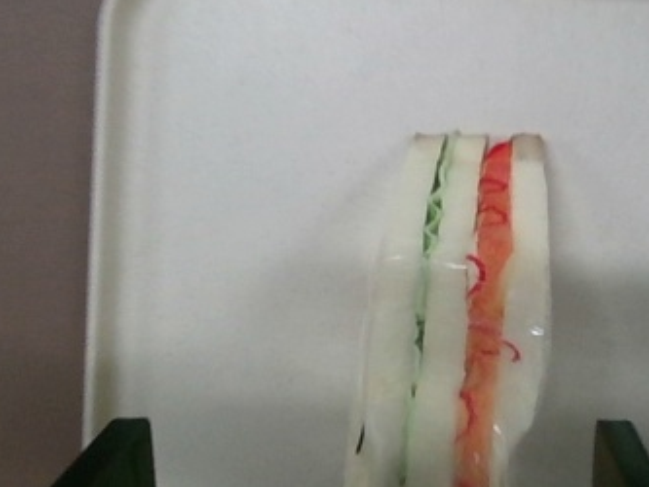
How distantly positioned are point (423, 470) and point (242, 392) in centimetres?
10.8

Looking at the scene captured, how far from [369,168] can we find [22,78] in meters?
0.134

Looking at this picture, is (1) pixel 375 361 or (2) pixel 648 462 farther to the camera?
(1) pixel 375 361

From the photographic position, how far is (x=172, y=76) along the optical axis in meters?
0.281

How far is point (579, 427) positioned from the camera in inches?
10.67

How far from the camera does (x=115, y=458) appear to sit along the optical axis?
0.463 feet

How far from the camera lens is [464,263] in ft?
0.739

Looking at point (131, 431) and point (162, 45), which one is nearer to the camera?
point (131, 431)

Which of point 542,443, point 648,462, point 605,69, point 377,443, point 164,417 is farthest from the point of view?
point 164,417

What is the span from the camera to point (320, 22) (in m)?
0.268

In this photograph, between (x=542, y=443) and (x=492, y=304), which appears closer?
(x=492, y=304)

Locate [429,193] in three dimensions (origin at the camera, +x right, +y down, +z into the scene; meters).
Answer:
(0.035, -0.017, 0.251)

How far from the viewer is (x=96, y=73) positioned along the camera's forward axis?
0.289 metres

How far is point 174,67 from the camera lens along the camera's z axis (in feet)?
0.921

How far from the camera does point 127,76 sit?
28.4cm

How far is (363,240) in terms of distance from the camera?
0.906 ft

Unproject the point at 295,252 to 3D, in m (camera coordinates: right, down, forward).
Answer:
(-0.010, 0.003, 0.282)

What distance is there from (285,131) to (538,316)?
11.5cm

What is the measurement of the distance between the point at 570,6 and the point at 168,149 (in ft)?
0.504

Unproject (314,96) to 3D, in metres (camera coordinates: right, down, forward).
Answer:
(-0.003, -0.053, 0.272)

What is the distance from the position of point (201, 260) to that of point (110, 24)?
0.296 feet

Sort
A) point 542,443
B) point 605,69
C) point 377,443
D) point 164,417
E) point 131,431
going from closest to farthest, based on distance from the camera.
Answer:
point 131,431
point 377,443
point 605,69
point 542,443
point 164,417

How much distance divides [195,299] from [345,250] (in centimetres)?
5.9
